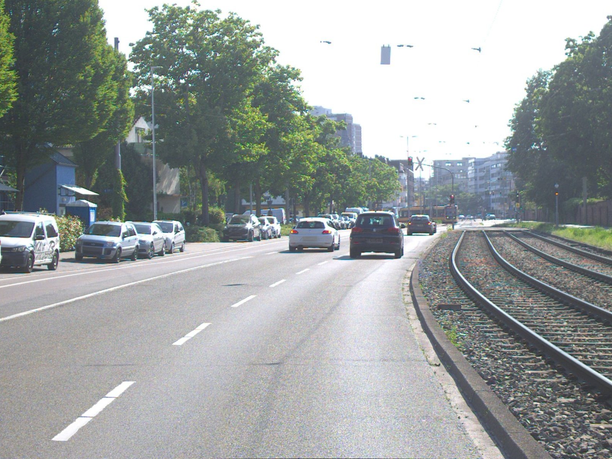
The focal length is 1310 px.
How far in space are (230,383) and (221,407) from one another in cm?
141

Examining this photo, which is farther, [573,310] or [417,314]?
[573,310]

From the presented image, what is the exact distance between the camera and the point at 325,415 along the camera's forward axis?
9.82 m

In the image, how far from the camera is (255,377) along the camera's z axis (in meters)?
11.9

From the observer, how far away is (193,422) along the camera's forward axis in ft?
31.1

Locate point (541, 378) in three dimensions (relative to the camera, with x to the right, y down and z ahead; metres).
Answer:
(2.15, 1.35, 11.98)

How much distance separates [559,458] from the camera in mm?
7841

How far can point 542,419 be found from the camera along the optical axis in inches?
368

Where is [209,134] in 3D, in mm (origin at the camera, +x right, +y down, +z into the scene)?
(-5852, -5737, 79219)

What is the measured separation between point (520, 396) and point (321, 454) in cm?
280

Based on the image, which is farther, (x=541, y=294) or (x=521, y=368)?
(x=541, y=294)

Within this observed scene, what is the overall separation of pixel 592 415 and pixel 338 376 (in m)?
2.81

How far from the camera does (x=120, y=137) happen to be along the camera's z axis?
6639cm

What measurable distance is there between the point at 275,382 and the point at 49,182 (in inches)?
2010

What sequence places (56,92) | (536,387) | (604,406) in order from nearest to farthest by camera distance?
(604,406) < (536,387) < (56,92)

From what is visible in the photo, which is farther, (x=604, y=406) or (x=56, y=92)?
(x=56, y=92)

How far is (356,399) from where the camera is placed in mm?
10562

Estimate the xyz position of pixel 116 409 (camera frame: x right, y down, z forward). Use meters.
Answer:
(-1.45, 1.37, 10.04)

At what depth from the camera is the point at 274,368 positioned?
12587 millimetres

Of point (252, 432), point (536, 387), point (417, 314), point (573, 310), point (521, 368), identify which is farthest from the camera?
point (573, 310)

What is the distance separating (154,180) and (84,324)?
60.1 meters

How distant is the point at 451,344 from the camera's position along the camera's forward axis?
47.1 ft

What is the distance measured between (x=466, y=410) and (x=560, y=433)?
149cm
